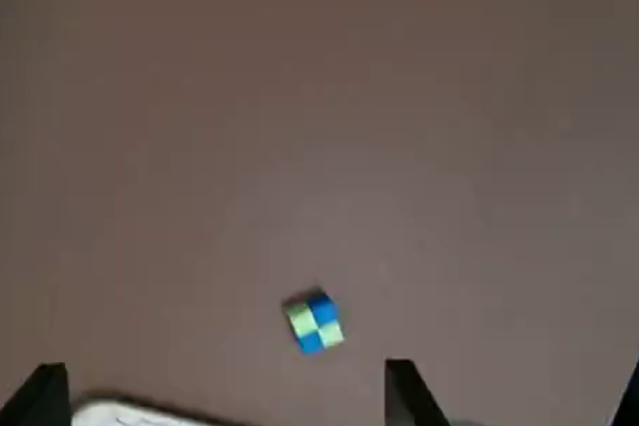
<question>Distance the end effector must still advance to draw level with the small multicoloured puzzle cube located at (312,318)?</question>
<answer>31.8 cm.</answer>
<question>Does the small multicoloured puzzle cube located at (312,318) appear on the right-hand side relative to the gripper? Answer yes or no.</question>
<answer>Yes.</answer>
